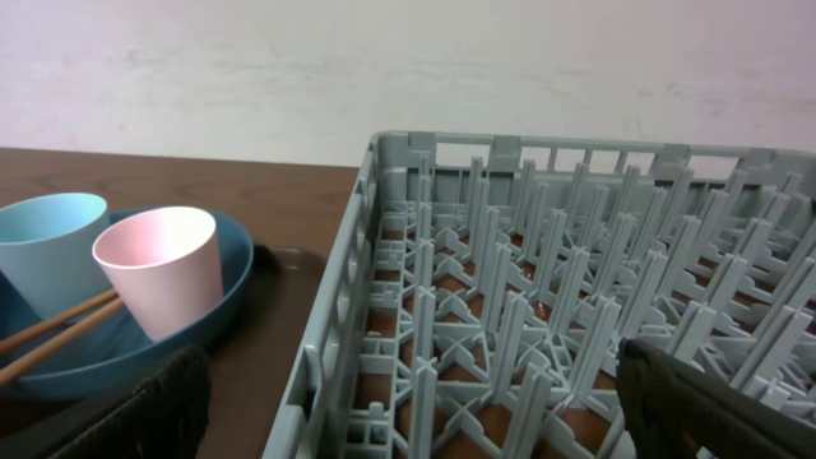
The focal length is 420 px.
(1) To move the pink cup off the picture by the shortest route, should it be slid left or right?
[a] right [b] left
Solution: b
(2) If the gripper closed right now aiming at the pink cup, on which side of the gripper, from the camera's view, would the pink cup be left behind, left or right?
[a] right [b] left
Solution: b
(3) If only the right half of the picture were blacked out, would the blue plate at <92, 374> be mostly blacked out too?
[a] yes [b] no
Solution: b
